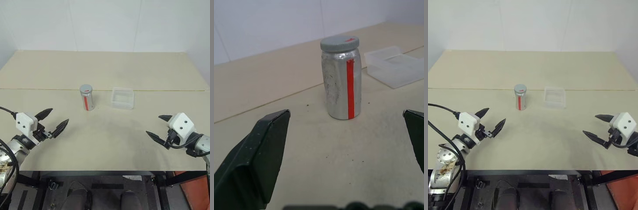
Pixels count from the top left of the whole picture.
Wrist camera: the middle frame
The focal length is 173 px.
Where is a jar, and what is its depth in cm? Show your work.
Pixel: (342, 82)
Edges: (323, 79), (361, 75)
Apparent span = √((361 − 323)² + (79 − 75)²) = 38 px
Real span ≈ 5.1 cm
Distance from the camera = focal length × real span ÷ apparent span = 173 × 5.1 ÷ 38 = 23.2 cm
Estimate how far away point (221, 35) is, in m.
0.568
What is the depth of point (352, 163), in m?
0.184
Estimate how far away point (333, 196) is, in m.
0.155
